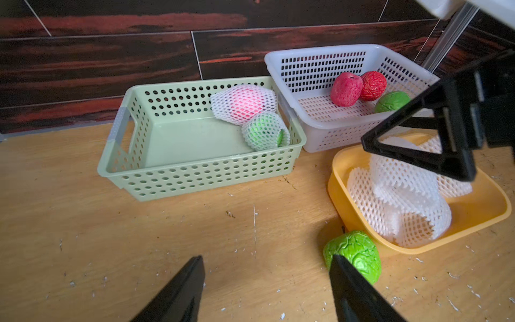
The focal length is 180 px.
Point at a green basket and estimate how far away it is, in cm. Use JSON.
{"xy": [200, 178], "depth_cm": 28.3}
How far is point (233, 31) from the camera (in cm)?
36.9
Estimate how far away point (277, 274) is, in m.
0.247
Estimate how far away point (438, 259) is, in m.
0.271
